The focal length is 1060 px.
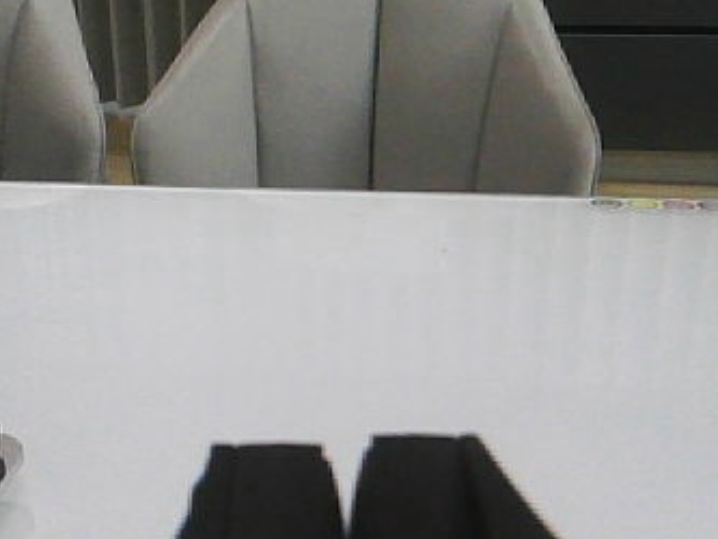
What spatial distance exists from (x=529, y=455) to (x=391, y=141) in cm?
69.7

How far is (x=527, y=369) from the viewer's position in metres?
0.598

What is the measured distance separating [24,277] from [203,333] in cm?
15.6

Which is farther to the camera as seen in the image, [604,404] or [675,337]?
[675,337]

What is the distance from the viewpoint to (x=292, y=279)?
2.332ft

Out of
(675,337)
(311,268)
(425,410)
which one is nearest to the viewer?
(425,410)

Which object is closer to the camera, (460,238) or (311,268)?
(311,268)

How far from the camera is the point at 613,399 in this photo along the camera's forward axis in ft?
1.857

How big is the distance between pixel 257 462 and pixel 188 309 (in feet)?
1.822

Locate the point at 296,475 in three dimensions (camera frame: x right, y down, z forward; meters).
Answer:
(-0.007, 0.022, 0.115)

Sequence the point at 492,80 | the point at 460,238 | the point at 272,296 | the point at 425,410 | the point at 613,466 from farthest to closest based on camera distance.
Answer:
the point at 492,80 → the point at 460,238 → the point at 272,296 → the point at 425,410 → the point at 613,466

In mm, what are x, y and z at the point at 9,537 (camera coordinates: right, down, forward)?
(-146, 112, 445)

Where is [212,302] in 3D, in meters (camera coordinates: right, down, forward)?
(-0.094, 0.021, 0.675)

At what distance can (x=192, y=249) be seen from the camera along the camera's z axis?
763 millimetres

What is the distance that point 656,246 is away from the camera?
771 millimetres

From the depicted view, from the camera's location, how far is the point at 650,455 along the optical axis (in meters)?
0.518

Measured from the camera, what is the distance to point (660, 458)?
51.6cm

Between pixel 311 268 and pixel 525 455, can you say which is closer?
pixel 525 455

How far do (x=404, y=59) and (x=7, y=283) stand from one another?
0.590 m

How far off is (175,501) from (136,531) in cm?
2.5

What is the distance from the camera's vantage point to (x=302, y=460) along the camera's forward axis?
0.118 metres

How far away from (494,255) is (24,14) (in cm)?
66.1

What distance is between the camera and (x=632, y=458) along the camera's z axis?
0.515m
